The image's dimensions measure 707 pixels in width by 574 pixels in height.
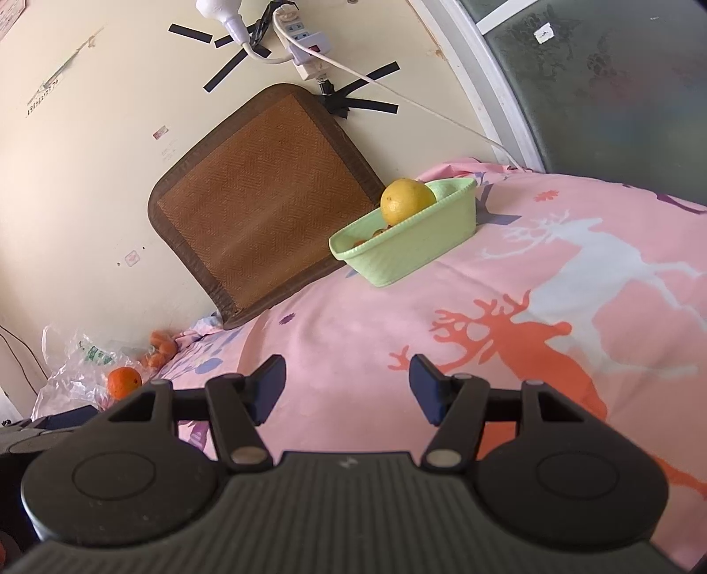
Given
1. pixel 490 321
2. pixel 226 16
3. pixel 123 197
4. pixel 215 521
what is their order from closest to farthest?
pixel 215 521 → pixel 490 321 → pixel 226 16 → pixel 123 197

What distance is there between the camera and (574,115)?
0.341m

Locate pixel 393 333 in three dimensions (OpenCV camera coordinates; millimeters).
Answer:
(36, 38, 255)

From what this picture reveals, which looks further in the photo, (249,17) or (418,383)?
(249,17)

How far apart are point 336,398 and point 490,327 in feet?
0.378

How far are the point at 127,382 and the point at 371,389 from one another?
49.3 cm

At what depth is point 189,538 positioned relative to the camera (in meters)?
0.033

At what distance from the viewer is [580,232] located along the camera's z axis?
219 mm

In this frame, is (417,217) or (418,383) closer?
(418,383)

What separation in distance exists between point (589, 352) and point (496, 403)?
0.326 ft

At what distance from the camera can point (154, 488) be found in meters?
0.042

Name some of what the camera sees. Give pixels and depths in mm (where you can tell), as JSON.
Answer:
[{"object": "yellow fruit", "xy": [407, 201], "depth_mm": 341}, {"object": "glass door", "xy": [619, 80]}]

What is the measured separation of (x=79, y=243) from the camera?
0.548 metres

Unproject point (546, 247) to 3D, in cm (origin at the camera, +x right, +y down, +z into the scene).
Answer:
(16.4, -3.1, 23.3)

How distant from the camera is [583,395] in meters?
0.121

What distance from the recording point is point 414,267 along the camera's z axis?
33.3 centimetres

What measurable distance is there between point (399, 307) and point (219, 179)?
1.405ft

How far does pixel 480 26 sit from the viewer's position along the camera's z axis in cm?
38.3
